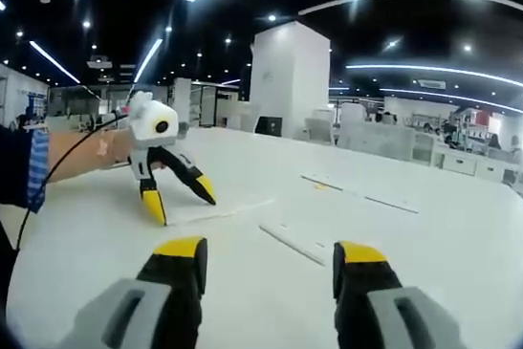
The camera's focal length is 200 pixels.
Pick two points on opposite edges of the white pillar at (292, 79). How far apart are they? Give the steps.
Physical size ≈ 143.5 cm
Endpoints: (250, 78), (329, 81)
Size in pixels = √((329 - 250)² + (81 - 78)²) = 79 px
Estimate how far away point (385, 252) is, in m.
0.168
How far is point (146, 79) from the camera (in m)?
4.560
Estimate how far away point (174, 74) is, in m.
4.768
